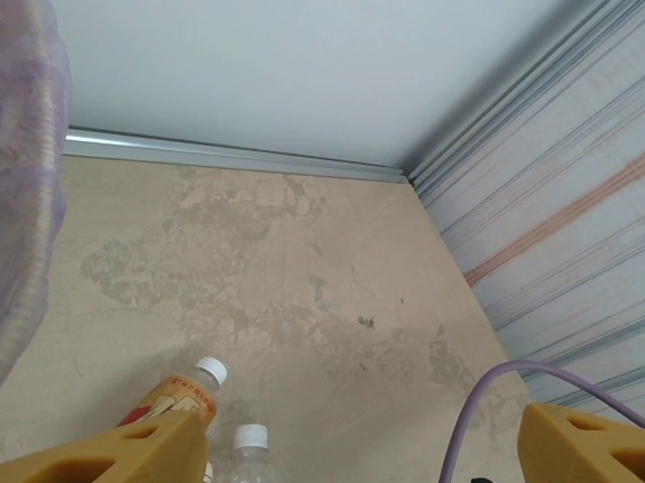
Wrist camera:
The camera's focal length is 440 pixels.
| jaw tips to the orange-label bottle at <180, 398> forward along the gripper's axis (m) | 0.21 |
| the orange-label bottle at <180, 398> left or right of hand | left |
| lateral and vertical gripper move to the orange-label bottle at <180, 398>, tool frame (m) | left by 0.15, down by 0.19 |
